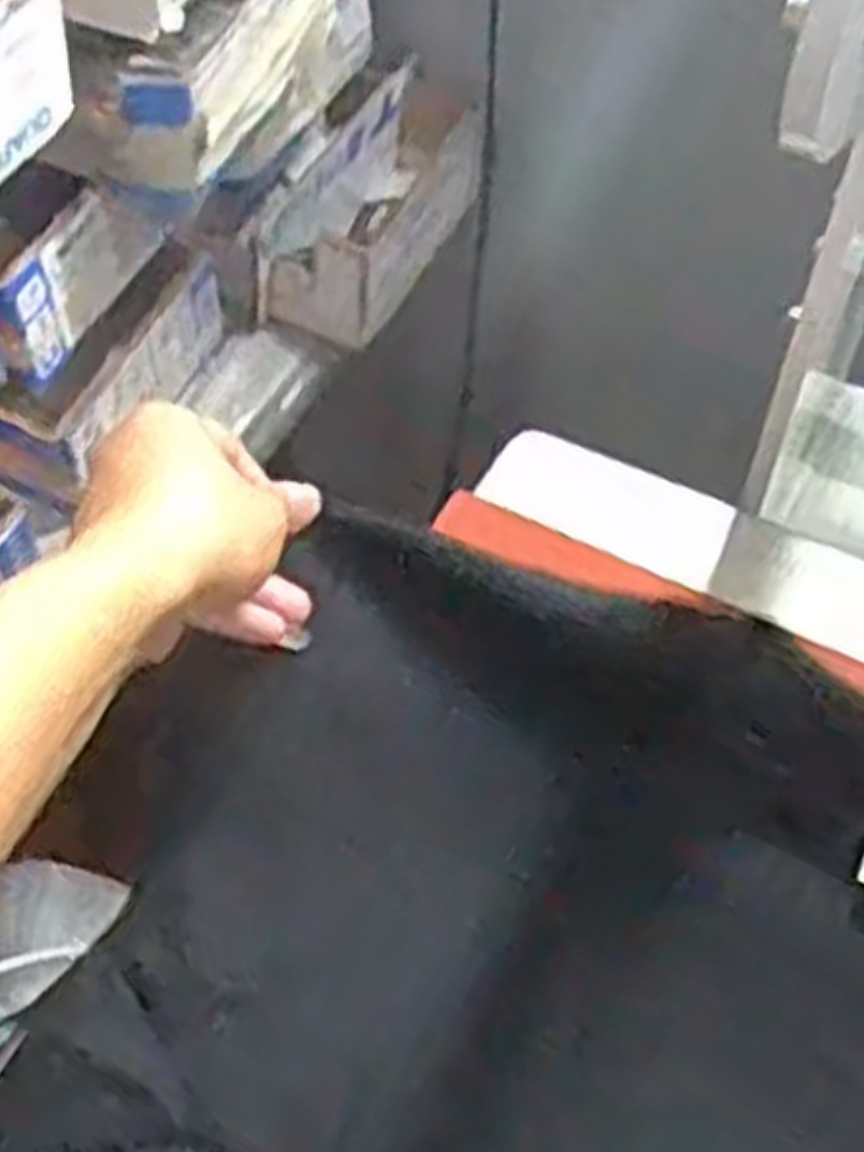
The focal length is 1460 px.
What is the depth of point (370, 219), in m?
0.835
